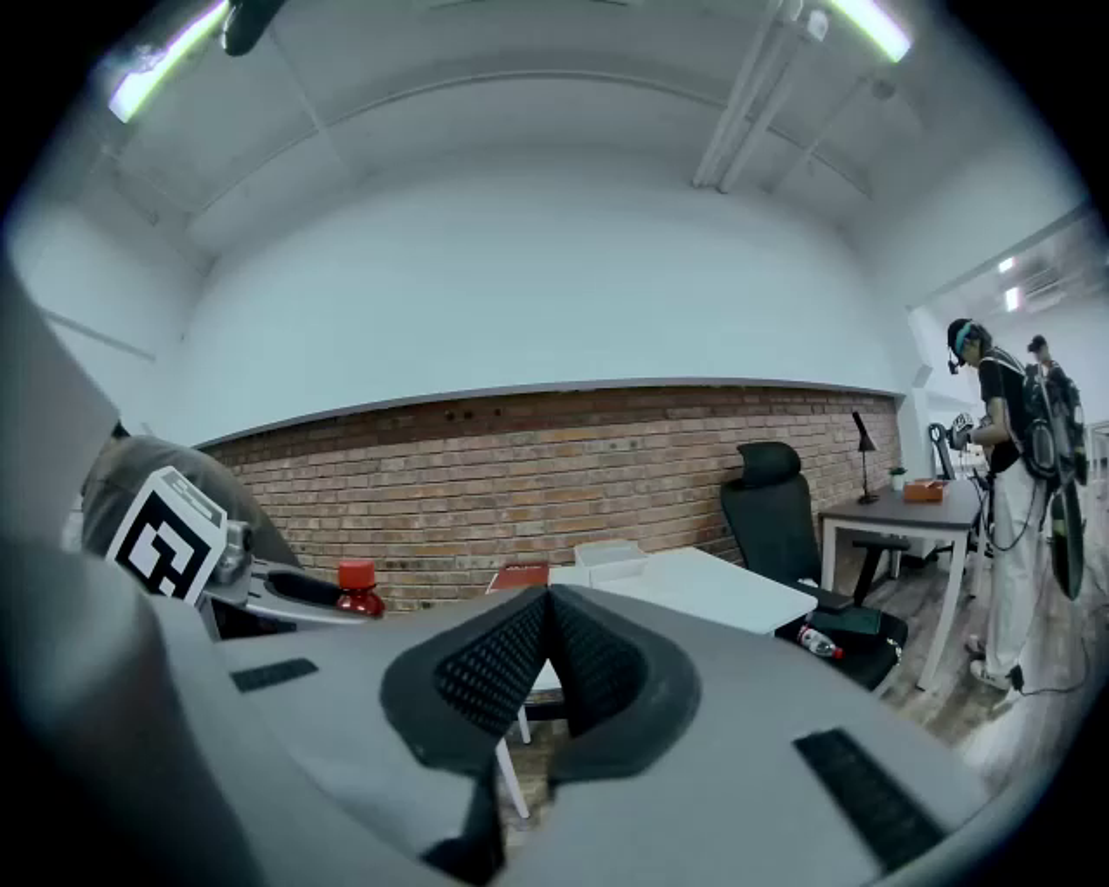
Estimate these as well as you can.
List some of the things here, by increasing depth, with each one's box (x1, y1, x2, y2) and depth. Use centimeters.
plastic bottle: [336, 560, 385, 618], 16.8 cm
white table: [532, 547, 816, 691], 66.2 cm
white box: [589, 554, 648, 589], 68.1 cm
red book: [487, 563, 549, 592], 76.9 cm
white box: [574, 541, 646, 568], 80.4 cm
black office chair: [721, 442, 908, 690], 81.0 cm

